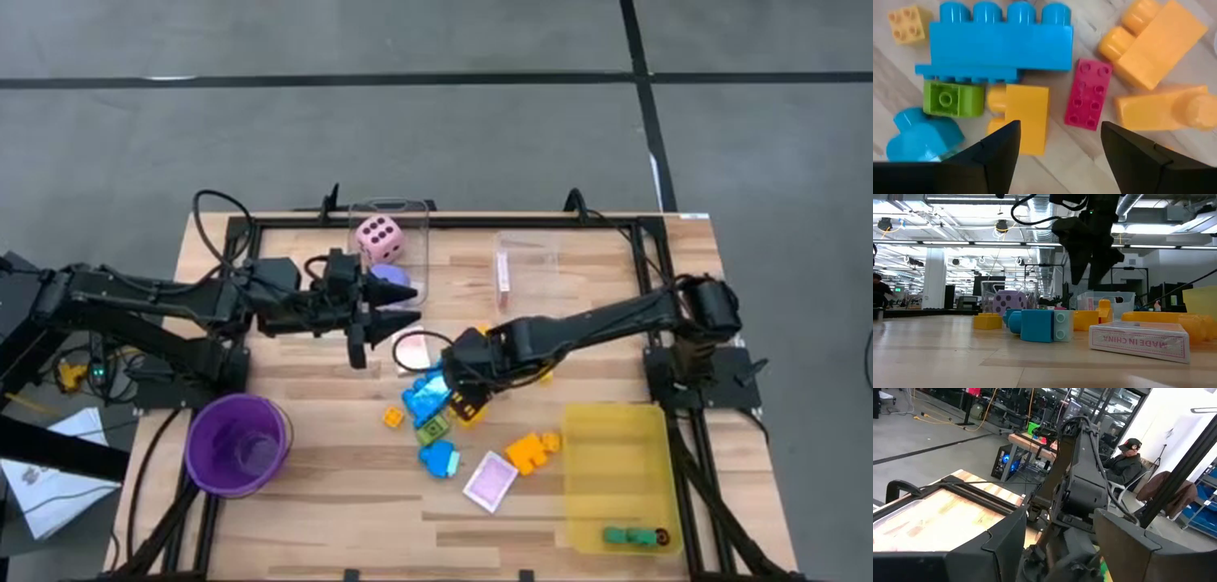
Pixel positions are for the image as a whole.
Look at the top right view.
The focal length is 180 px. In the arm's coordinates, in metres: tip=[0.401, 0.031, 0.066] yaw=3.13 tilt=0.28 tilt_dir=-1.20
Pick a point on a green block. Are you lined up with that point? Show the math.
Green block: at (948, 100)
Going straight down, the gripper lands at: (1063, 108)
Gap right in the image ≈ -0.116 m
Gap up in the image ≈ 0.010 m
Image right, in the arm's axes = (cos(yaw), sin(yaw)) = (cos(3.13), sin(3.13)) = (-1.000, 0.012)
Image up, in the arm's axes = (-sin(yaw), cos(yaw)) = (-0.012, -1.000)
Move = gap right × image right + gap up × image up = -0.116 × (-1.000, 0.012) + 0.010 × (-0.012, -1.000) = (0.116, -0.011) m
Goal = tip + move = (0.401, 0.031) + (0.116, -0.011) = (0.517, 0.020) m
Distance to move = √(0.116² + (-0.011)²) = 0.117 m
Lined up (within 0.02 m)? 0.117 ≥ 0.02, so no
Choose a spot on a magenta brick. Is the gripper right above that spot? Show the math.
Magenta brick: at (1088, 94)
Going straight down, the gripper lands at: (1063, 108)
Gap right in the image ≈ 0.023 m
Gap up in the image ≈ 0.016 m
Image right, in the arm's axes = (cos(yaw), sin(yaw)) = (cos(3.13), sin(3.13)) = (-1.000, 0.012)
Image up, in the arm's axes = (-sin(yaw), cos(yaw)) = (-0.012, -1.000)
Move = gap right × image right + gap up × image up = 0.023 × (-1.000, 0.012) + 0.016 × (-0.012, -1.000) = (-0.023, -0.016) m
Goal = tip + move = (0.401, 0.031) + (-0.023, -0.016) = (0.378, 0.015) m
Distance to move = √((-0.023)² + (-0.016)²) = 0.028 m
Lined up (within 0.02 m)? 0.028 ≥ 0.02, so no
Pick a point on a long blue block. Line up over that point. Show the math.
Long blue block: at (1002, 39)
Going straight down, the gripper lands at: (1063, 108)
Gap right in the image ≈ -0.053 m
Gap up in the image ≈ 0.064 m
Image right, in the arm's axes = (cos(yaw), sin(yaw)) = (cos(3.13), sin(3.13)) = (-1.000, 0.012)
Image up, in the arm's axes = (-sin(yaw), cos(yaw)) = (-0.012, -1.000)
Move = gap right × image right + gap up × image up = -0.053 × (-1.000, 0.012) + 0.064 × (-0.012, -1.000) = (0.052, -0.065) m
Goal = tip + move = (0.401, 0.031) + (0.052, -0.065) = (0.453, -0.034) m
Distance to move = √(0.052² + (-0.065)²) = 0.083 m
Lined up before the move (within 0.02 m)? 0.083 ≥ 0.02, so no
